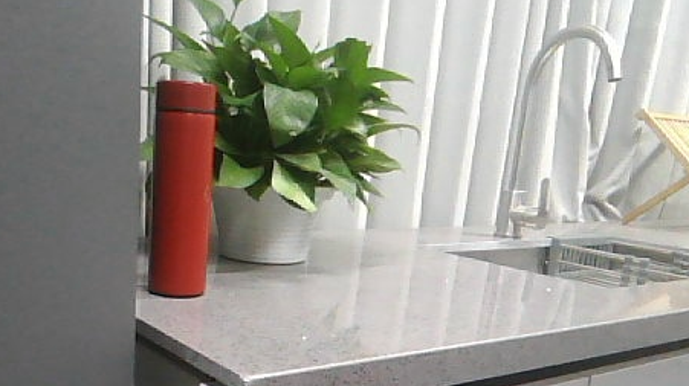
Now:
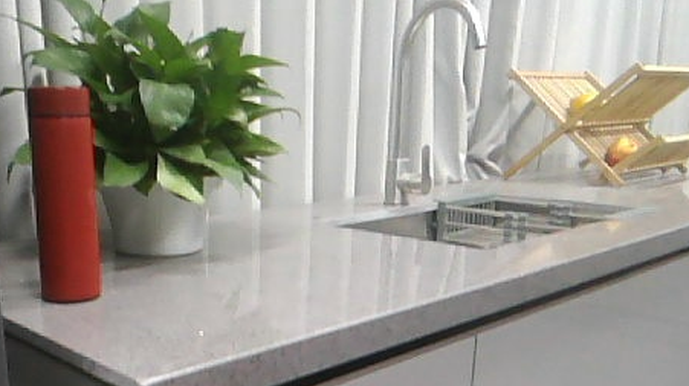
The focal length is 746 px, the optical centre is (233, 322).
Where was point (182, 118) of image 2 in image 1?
[302, 125]
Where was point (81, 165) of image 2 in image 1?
[201, 161]
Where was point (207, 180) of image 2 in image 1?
[319, 191]
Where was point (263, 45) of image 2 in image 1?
[386, 61]
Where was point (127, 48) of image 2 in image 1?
[254, 53]
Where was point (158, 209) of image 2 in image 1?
[266, 216]
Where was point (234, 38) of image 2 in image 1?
[362, 50]
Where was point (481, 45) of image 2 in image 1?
[616, 78]
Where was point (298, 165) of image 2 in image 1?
[408, 189]
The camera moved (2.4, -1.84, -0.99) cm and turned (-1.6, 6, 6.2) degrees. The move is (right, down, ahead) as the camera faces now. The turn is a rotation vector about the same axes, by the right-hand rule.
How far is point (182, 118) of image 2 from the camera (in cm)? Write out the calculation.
Match in image 1: (302, 125)
Lens distortion: small
Without the rotation = (302, 125) rotated by (1.6, -6, -6.2) degrees = (201, 101)
Parallax in x = 201 − 182 = 19 px
Pixels from centre = 201 − 233 = -32 px
Depth = (focal length × move right − pixels from centre × move ahead) / parallax = (746 × 2.4 − (-32) × (-0.99)) / 19 = (1790.4 − 31.68) / 19 = 1758.72 / 19 = 92.6 cm
